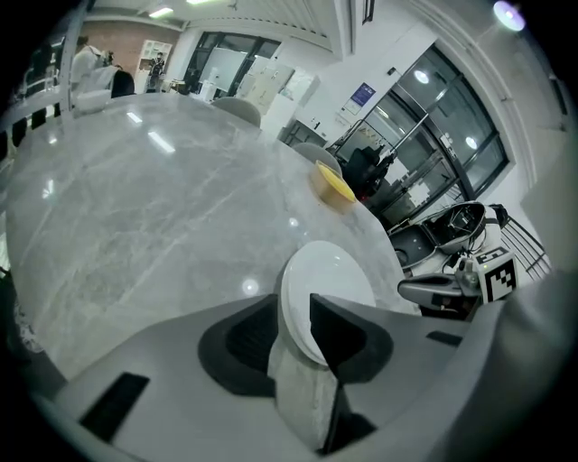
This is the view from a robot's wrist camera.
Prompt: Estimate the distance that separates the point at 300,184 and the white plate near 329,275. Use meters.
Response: 0.234

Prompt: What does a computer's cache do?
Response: Stores frequently used data for quick access

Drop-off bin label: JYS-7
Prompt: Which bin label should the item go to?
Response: It should go to the bin labelled JYS-7.

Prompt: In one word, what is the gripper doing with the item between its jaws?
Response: Grasping

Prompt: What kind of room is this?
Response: An office or lab space

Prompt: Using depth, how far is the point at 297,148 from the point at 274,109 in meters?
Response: 2.544

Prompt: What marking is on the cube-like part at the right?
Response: A black and white square code

